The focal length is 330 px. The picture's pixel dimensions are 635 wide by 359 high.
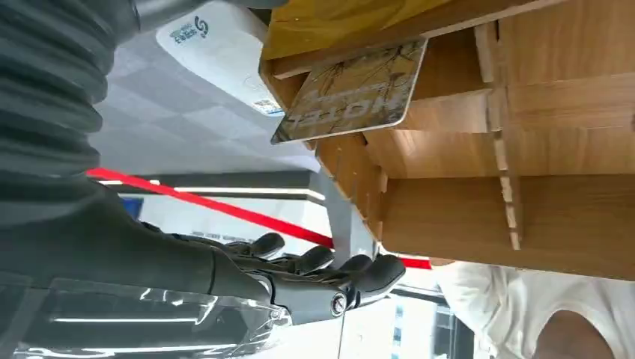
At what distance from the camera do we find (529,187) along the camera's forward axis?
220mm

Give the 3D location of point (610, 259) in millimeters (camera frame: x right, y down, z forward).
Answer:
(169, 45, 185)

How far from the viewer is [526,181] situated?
222 mm

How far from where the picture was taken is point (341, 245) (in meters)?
1.356

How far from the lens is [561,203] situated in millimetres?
207

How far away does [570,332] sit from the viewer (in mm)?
621

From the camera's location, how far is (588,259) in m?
0.190

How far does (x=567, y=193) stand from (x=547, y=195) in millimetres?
10

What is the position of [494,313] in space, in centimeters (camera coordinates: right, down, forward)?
(40.7, 30.5, 74.0)

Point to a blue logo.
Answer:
(201, 27)

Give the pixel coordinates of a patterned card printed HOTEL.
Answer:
(352, 93)

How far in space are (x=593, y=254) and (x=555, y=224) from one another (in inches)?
0.97

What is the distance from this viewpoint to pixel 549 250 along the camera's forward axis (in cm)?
20.2

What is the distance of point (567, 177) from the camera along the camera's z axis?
209 millimetres
